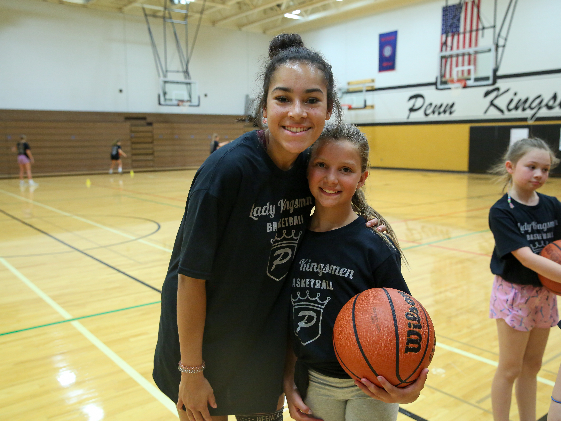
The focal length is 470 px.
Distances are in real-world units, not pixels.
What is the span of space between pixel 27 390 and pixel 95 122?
57.3ft

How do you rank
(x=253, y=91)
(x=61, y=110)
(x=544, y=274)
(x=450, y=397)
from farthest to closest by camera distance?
(x=61, y=110) → (x=450, y=397) → (x=544, y=274) → (x=253, y=91)

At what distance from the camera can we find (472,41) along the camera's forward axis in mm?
15799

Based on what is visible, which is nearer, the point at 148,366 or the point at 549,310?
the point at 549,310

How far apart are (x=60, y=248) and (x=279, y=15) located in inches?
639

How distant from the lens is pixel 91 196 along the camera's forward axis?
38.5 ft

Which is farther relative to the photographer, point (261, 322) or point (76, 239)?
point (76, 239)

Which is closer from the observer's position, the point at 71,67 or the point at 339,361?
the point at 339,361

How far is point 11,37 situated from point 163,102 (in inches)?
217

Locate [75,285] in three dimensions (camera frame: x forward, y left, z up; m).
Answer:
(4.69, 2.04, -0.75)

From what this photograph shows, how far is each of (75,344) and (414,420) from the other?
2.35 meters

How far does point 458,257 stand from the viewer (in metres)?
5.50

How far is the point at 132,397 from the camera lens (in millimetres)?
2674

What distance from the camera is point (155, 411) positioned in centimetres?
254

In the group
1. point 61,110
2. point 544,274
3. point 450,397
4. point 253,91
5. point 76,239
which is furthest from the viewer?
point 61,110

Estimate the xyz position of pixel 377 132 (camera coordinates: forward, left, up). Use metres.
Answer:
(19.63, -4.10, 3.30)

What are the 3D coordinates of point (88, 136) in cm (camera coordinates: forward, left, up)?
(1853, 755, 293)

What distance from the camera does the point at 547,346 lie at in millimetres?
3233

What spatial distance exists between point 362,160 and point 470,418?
5.32 ft

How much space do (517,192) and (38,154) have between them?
18.8 metres

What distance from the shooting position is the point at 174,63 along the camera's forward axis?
20.3m

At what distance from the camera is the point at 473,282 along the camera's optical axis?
458 centimetres

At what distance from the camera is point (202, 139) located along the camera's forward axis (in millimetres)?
21229
